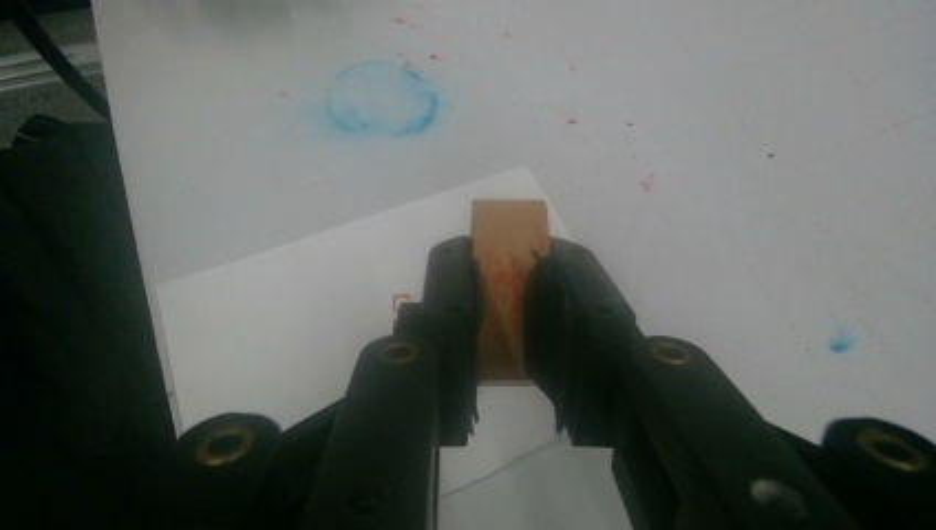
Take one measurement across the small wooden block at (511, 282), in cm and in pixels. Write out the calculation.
Real size ~ 4.2 cm
Opposite edges: (511, 199), (511, 383)
Size in the image = 383 - 199 = 184 px
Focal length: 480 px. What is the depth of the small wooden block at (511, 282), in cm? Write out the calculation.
Distance = focal length * real size / size in the image = 480 * 4.2 / 184 = 11.0 cm
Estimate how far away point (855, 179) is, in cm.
21.9
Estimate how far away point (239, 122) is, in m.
0.196
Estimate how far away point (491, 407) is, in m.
0.156
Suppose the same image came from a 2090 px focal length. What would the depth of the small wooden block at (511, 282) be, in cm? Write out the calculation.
Distance = focal length * real size / size in the image = 2090 * 4.2 / 184 = 47.7 cm
